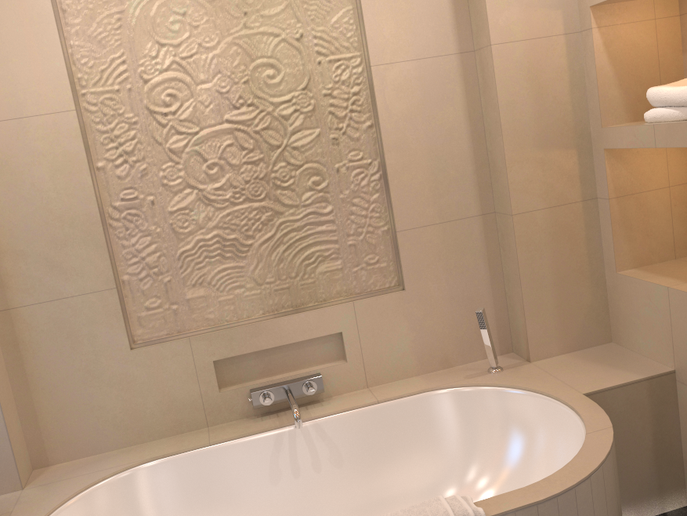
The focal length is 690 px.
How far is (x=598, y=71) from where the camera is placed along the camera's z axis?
8.44 ft

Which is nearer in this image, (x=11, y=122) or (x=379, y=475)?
(x=11, y=122)

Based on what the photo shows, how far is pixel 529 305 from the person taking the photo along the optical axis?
2.73 m

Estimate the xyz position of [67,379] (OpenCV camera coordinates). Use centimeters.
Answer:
(-100, 44, 254)

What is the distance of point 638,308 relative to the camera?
103 inches

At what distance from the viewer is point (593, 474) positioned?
191 cm

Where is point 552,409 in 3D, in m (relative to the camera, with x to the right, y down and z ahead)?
(0.73, 0.53, 2.43)

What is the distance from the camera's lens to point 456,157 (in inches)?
108

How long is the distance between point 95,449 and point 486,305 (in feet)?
5.29

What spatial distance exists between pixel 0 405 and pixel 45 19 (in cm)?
131

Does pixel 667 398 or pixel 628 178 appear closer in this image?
pixel 667 398

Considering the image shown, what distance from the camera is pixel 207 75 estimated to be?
2.52 meters

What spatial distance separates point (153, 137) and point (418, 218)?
1.04 metres

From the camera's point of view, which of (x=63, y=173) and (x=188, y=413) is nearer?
(x=63, y=173)

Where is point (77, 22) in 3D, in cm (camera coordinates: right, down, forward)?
(-91, -81, 240)

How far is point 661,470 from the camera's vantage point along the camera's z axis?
8.26 ft

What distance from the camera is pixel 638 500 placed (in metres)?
2.51

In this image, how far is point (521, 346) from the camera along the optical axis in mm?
2822

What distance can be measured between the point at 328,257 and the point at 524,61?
3.44ft

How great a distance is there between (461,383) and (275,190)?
1.03 meters

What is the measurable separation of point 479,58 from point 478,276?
2.82 feet
